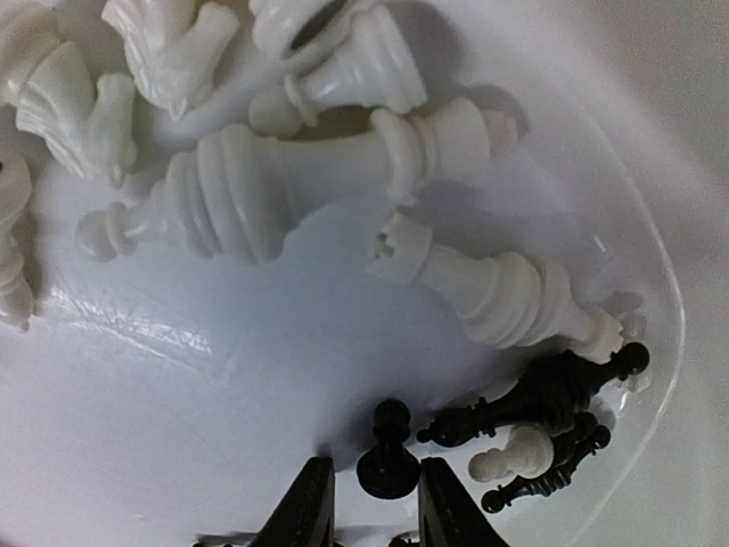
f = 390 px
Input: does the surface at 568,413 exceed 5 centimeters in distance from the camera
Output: yes
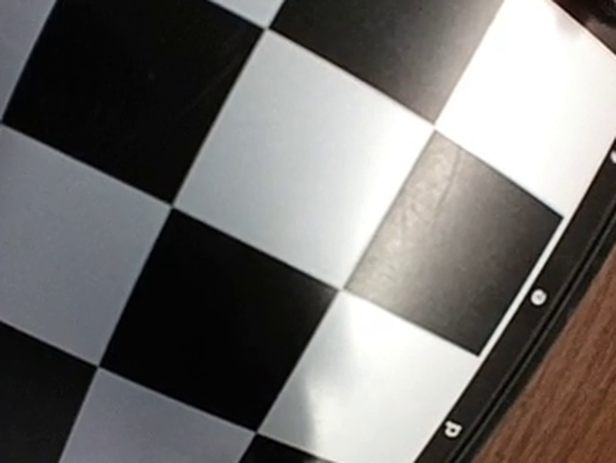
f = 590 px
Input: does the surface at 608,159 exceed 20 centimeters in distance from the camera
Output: no
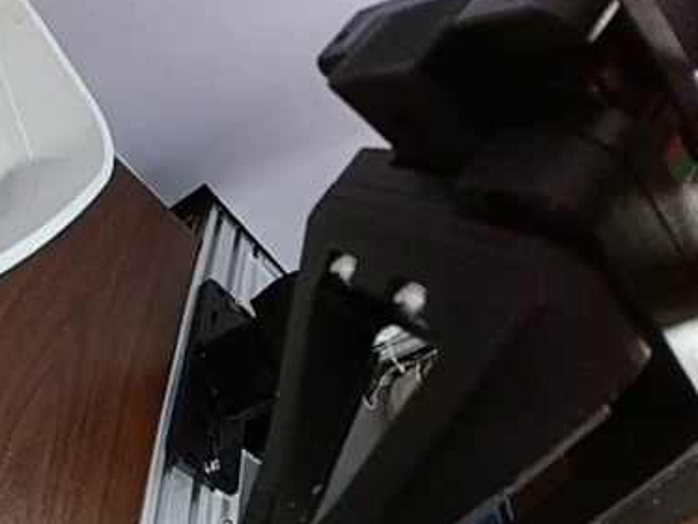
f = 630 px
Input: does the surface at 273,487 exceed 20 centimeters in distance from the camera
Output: no
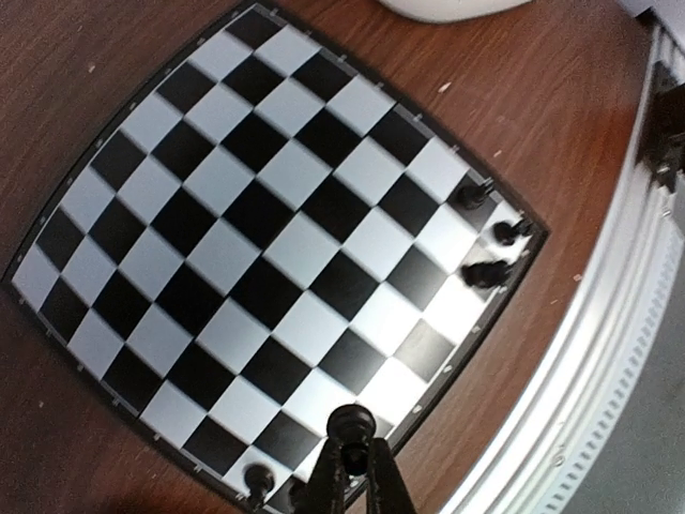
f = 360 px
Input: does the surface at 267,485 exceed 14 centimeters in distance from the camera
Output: yes
